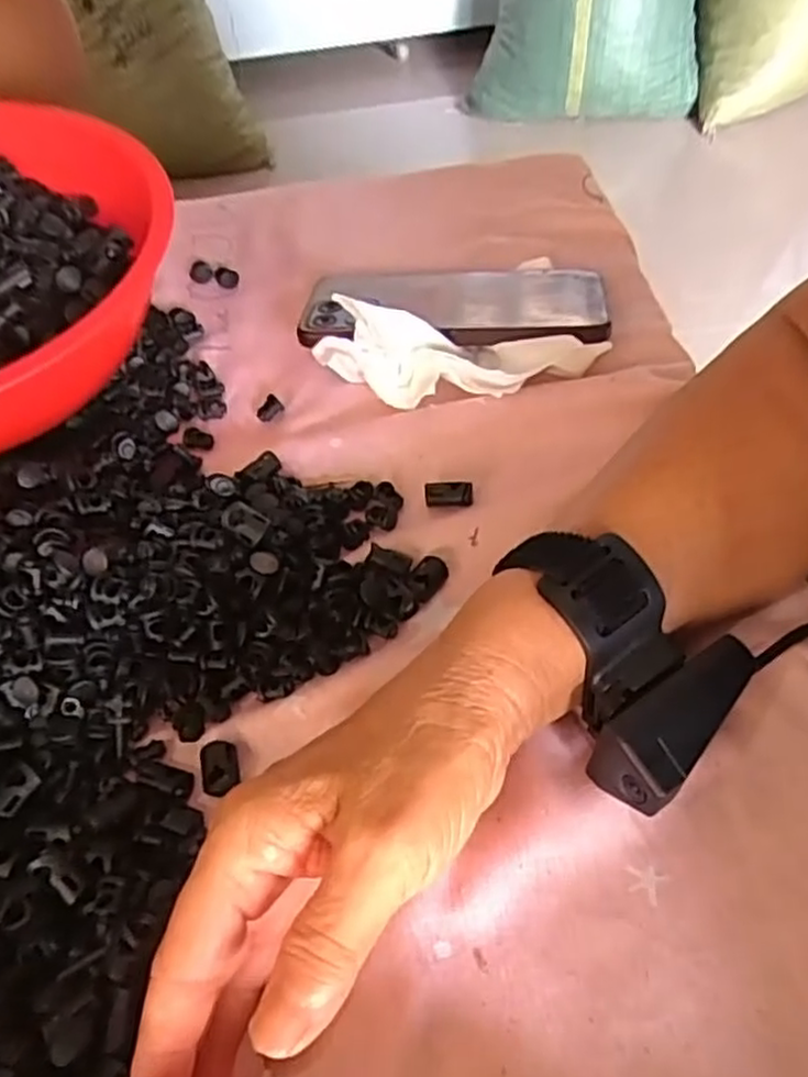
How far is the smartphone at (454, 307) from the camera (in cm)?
39.3
